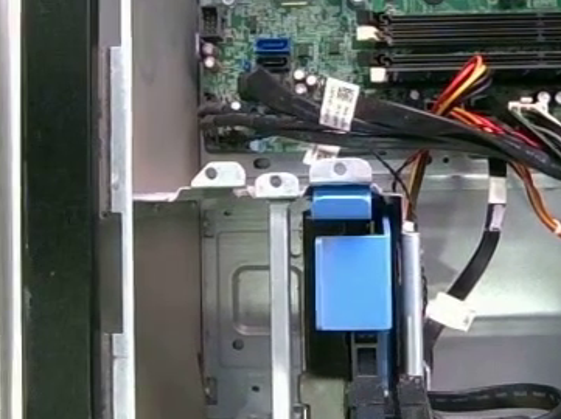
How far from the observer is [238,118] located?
271 mm

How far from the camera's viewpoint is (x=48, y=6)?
16.3cm

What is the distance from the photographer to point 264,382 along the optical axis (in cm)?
33.1

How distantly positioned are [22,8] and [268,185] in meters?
0.079

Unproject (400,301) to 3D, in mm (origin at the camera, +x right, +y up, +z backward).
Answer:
(36, -27, -182)

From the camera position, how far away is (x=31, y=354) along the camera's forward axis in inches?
6.56

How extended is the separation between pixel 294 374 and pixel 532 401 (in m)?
0.180

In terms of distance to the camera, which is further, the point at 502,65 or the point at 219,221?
the point at 219,221

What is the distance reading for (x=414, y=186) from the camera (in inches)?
10.20

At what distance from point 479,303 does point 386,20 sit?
15.3 cm

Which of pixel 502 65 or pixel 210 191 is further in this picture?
pixel 502 65

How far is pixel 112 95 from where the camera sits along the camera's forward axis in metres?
0.168

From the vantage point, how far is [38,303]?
0.166m

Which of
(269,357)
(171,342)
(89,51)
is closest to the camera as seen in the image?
(89,51)

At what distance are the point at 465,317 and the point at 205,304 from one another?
134 mm

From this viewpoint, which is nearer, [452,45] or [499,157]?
[499,157]

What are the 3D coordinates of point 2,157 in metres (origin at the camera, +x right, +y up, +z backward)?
(-0.151, 0.029, -0.353)

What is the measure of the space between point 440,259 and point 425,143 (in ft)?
0.331

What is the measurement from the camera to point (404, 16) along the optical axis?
295 mm

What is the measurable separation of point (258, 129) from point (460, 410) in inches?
7.05

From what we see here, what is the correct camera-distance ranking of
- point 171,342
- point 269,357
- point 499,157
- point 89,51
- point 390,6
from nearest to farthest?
point 89,51
point 499,157
point 171,342
point 390,6
point 269,357

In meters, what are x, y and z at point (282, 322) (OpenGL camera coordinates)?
(0.001, -0.032, -0.178)

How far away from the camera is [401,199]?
18.4 centimetres
